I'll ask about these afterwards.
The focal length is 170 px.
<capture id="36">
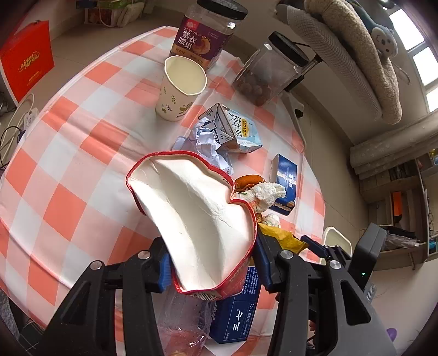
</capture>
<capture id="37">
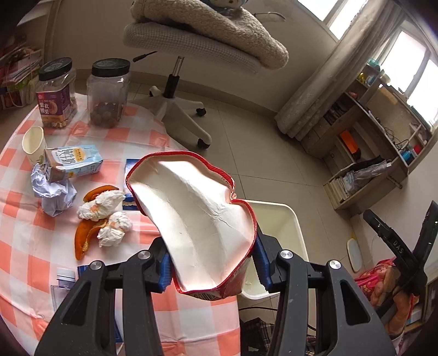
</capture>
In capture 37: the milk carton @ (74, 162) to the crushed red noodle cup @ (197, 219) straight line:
27.6 cm
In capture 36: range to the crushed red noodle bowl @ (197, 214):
9.8 cm
